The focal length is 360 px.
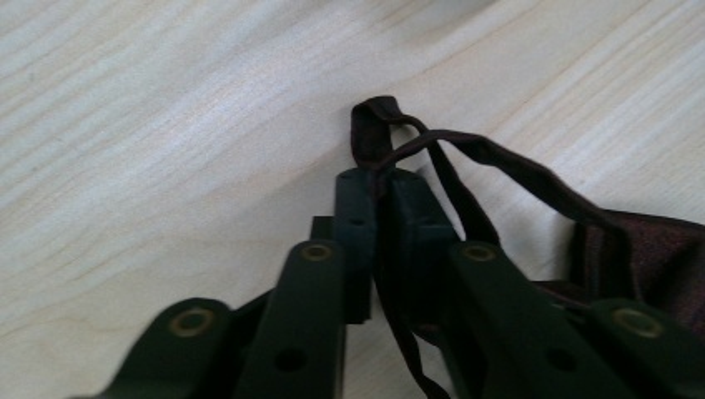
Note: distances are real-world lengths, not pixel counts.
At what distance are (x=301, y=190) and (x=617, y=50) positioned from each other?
0.11 metres

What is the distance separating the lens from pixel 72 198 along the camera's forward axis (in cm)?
10.7

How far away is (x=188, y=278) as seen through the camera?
0.357 ft

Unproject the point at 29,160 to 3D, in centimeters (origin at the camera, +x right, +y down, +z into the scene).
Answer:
(-9.7, -1.2, 10.7)

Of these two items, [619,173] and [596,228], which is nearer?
[596,228]

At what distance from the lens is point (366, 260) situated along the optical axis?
0.253 ft

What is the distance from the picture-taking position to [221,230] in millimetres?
109

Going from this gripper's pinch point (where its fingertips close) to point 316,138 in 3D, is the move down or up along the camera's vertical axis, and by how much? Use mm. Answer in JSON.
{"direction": "up", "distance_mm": 21}

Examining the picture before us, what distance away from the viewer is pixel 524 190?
0.11 meters

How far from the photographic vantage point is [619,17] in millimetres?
116

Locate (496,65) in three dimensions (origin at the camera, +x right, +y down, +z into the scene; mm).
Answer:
(45, -42, 114)

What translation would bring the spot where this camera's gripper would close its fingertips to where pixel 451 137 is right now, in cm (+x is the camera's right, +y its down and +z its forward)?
(1.7, -1.9, -1.5)

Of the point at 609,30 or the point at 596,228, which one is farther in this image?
the point at 609,30

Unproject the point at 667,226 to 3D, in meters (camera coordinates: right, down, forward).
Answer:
(0.079, 0.007, 0.090)

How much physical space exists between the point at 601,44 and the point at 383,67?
0.234 feet

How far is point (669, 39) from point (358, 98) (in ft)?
0.34

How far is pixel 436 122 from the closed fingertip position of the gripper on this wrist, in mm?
31

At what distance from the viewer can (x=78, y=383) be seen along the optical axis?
107 mm

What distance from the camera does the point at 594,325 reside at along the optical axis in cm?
6.0

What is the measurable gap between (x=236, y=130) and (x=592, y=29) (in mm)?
118

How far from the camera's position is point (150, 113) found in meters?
0.11

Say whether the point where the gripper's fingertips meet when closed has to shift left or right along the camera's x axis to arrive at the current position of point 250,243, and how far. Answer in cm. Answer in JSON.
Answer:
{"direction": "left", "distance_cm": 4.1}

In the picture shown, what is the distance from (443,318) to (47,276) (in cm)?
11.5

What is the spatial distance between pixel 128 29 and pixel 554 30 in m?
0.13
